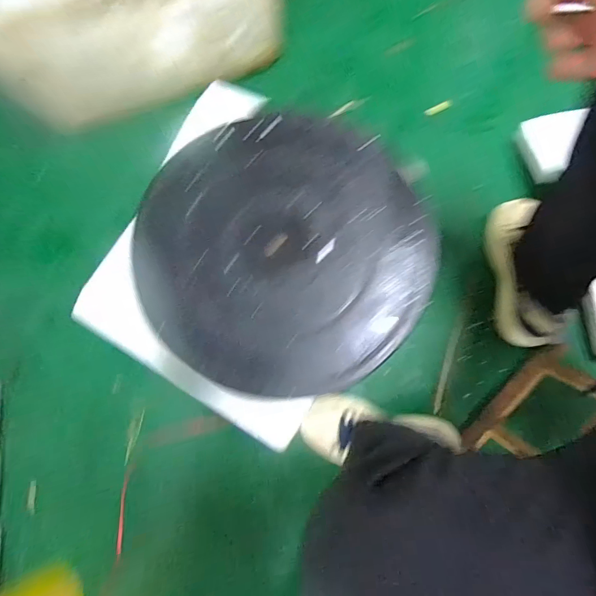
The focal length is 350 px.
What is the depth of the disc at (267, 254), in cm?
44.6
